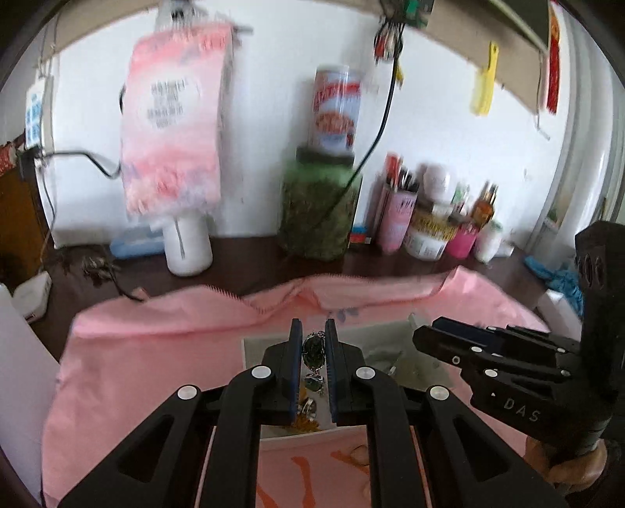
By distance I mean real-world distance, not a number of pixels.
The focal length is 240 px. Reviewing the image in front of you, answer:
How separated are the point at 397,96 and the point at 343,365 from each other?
430 millimetres

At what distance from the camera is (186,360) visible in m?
0.21

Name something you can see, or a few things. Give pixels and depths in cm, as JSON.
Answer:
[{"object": "white box", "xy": [253, 351], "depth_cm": 20.9}]

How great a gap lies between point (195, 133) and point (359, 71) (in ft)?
0.90

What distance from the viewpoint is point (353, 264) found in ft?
1.30

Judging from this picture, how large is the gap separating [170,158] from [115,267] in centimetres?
22.4

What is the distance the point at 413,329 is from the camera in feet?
0.80

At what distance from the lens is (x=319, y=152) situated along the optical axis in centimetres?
29.1

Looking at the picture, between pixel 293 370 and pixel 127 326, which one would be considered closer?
pixel 293 370

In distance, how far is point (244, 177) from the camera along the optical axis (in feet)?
1.21

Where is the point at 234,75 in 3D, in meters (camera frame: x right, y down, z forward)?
(-0.117, -0.282, 0.259)

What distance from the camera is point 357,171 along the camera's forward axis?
0.31m

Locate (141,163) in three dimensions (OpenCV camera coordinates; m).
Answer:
(-0.200, -0.119, 0.208)

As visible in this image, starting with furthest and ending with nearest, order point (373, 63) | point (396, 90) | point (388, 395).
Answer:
point (396, 90), point (373, 63), point (388, 395)

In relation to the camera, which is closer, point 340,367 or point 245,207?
point 340,367

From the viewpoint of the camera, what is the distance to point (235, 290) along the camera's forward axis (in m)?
0.31

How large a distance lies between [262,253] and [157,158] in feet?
0.75

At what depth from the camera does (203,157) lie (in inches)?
9.21
